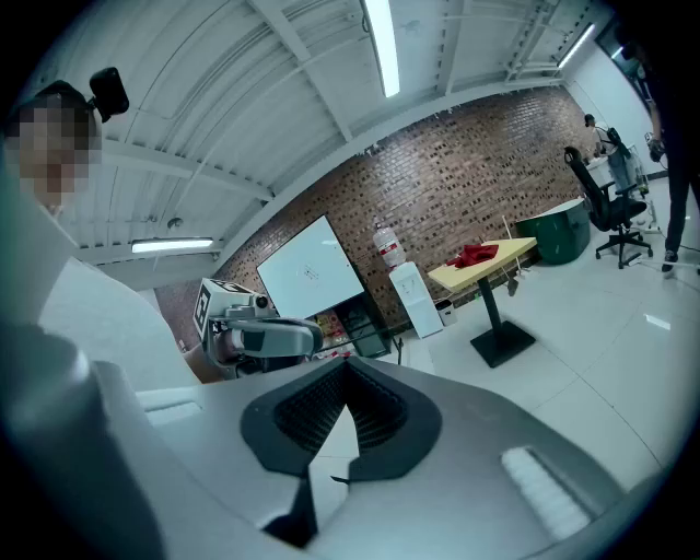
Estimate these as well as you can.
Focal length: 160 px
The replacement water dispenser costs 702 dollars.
Input: What's the camera's distance to the spot seen at (477, 255)?
Output: 0.86 meters
Input: The surface at (341, 300) — depth?
Output: 1.70 meters
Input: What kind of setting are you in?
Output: An indoor workspace with a brick wall
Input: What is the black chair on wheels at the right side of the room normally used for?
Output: It is normally used for sitting on, such as while working at a desk.
Input: Roughly how far is the spot seen at (477, 255) from the surface at (356, 261) in the actual scene?
Output: 1.53 meters
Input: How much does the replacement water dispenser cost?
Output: 702 dollars
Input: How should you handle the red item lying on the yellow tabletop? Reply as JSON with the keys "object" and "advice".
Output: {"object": "red item on the yellow tabletop", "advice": "Approach from above, grip it gently, and lift it slowly without bumping the tabletop."}
